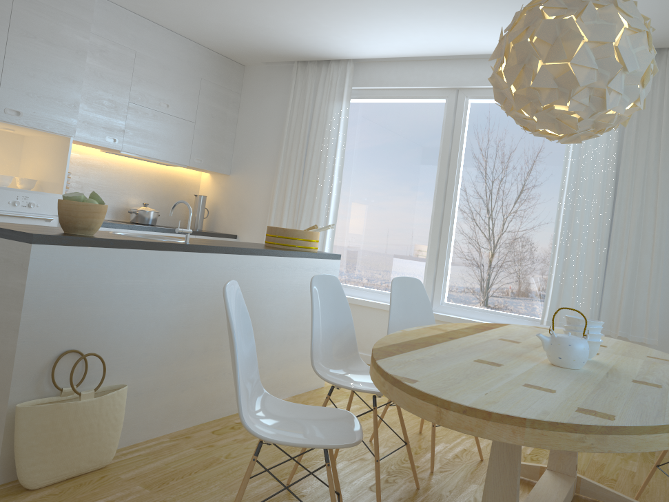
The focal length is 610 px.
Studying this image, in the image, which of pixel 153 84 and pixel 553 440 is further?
pixel 153 84

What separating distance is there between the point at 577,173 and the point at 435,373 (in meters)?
3.29

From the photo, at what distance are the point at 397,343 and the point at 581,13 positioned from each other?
1.39 meters

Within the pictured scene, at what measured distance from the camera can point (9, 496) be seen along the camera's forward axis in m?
2.29

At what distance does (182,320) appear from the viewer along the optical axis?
122 inches

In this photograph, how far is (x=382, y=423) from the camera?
147 inches

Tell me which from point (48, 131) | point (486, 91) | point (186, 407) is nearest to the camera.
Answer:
point (186, 407)

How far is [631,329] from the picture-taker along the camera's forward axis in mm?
4304

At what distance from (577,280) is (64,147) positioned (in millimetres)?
3886

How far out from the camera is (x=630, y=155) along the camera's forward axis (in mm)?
4353

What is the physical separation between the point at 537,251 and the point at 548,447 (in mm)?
3555

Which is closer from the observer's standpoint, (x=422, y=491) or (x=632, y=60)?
(x=632, y=60)

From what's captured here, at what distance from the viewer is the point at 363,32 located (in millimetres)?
4727

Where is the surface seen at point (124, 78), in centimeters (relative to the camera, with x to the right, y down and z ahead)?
(-174, -143, 498)

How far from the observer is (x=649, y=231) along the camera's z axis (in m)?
4.28

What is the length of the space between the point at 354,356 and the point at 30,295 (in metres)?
1.45

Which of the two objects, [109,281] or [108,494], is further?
[109,281]

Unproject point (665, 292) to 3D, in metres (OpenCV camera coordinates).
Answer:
(2.32, 0.29, 4.28)

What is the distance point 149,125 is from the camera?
17.3 ft

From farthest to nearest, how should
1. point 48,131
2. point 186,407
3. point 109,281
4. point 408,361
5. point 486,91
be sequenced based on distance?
point 486,91 > point 48,131 > point 186,407 > point 109,281 > point 408,361

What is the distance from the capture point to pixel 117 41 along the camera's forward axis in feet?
16.0

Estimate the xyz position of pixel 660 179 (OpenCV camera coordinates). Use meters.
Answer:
(2.29, -0.50, 4.24)

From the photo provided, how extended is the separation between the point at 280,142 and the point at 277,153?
135 mm
